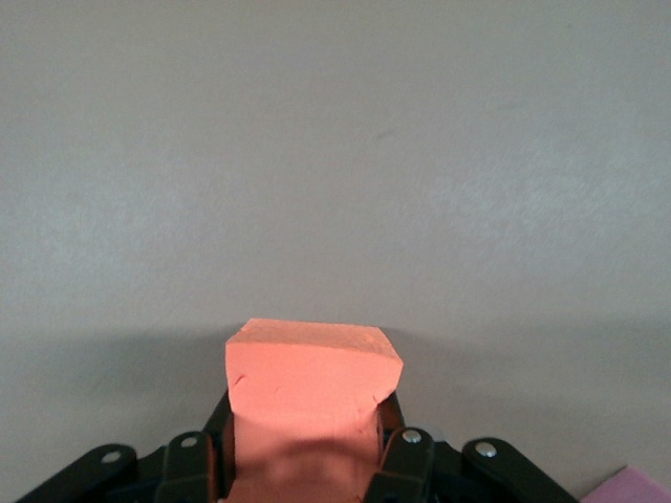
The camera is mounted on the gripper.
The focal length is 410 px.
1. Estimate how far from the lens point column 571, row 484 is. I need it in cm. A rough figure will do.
About 20 cm.
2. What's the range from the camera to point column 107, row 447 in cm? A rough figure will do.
About 11 cm.
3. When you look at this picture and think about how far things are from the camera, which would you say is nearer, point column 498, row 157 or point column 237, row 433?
Point column 237, row 433.
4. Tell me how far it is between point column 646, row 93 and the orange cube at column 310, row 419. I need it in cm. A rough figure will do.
About 23 cm.
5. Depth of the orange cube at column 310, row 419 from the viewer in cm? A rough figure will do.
About 13 cm.
